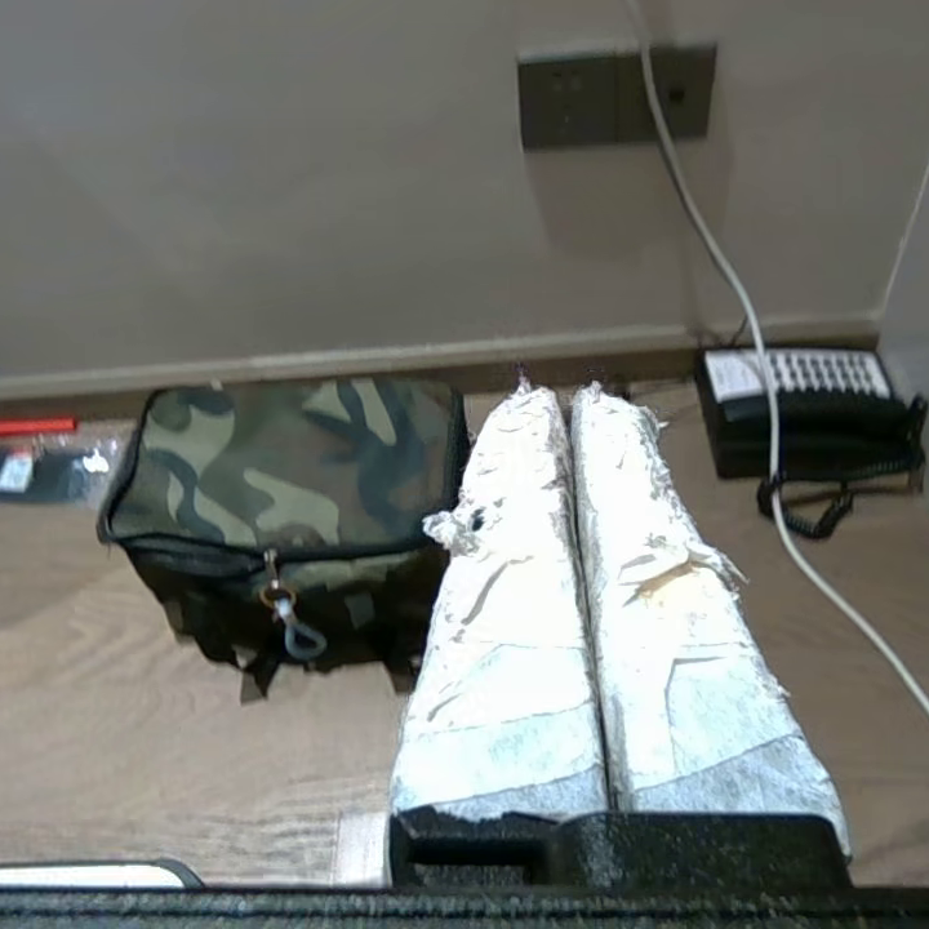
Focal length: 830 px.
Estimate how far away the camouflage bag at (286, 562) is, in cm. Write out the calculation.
Actual size ≈ 26.2 cm
Edges: (277, 385), (291, 661)
Size in pixels = sqrt((291 - 277)^2 + (661 - 385)^2) = 276 px
Distance = focal length * actual size / size in pixels = 830 * 26.2 / 276 = 78.8 cm
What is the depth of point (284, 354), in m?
0.985
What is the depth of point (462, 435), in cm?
77.2
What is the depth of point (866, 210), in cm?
85.2
